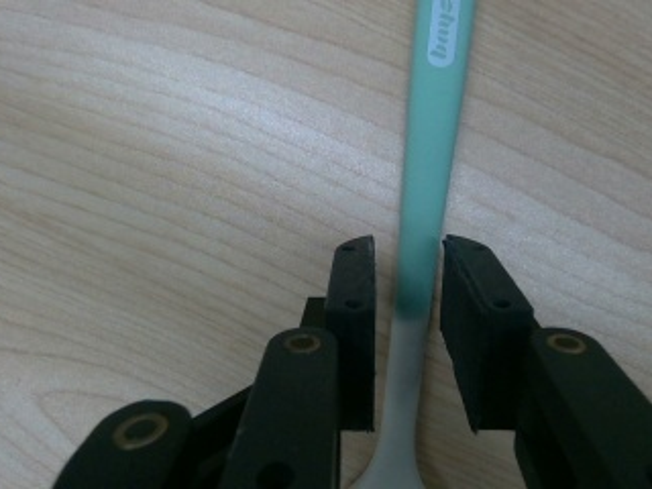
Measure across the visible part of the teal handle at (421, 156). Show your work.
Real size: about 1.3 cm
Edges: (403, 155), (452, 160)
Apparent size = sqrt((452 - 403)^2 + (160 - 155)^2) = 49 px
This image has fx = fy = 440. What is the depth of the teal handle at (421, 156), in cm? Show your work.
Distance from the camera = focal length * real size / apparent size = 440 * 1.3 / 49 = 11.7 cm
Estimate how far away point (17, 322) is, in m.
0.122
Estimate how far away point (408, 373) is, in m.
0.116
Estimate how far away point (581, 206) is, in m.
0.117
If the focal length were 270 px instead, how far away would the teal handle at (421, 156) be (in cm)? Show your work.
Distance from the camera = focal length * real size / apparent size = 270 * 1.3 / 49 = 7.2 cm
